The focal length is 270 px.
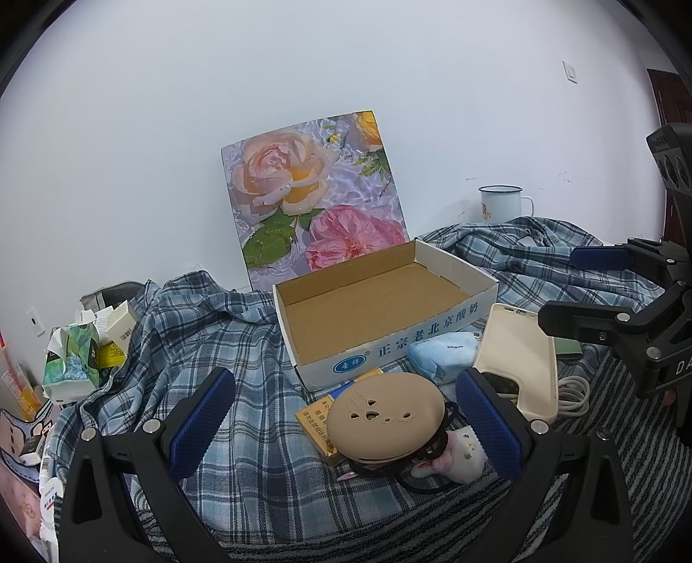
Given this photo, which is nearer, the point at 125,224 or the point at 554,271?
the point at 554,271

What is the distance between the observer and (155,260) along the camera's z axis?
474mm

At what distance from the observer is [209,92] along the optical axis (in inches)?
14.53

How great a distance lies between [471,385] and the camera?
0.092 meters

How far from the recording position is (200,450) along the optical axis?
0.215 ft

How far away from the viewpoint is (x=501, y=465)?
0.193ft

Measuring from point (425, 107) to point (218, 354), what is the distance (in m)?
0.637

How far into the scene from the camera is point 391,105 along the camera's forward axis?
46.8 cm

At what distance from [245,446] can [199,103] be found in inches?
22.99

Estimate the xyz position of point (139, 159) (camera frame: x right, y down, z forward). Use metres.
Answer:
(-0.436, -0.280, 0.380)

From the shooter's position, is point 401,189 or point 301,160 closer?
point 301,160

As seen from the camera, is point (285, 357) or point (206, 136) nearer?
point (285, 357)

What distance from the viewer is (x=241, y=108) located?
1.324ft

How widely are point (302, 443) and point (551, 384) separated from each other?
7.91 inches

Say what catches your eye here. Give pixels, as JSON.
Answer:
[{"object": "yellow packet", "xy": [320, 428]}, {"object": "pink bags", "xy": [13, 480]}]

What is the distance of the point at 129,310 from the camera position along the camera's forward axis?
1.103 ft

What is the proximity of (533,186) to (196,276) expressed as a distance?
927 millimetres

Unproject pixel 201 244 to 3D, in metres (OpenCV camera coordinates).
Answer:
(-0.302, -0.100, 0.492)
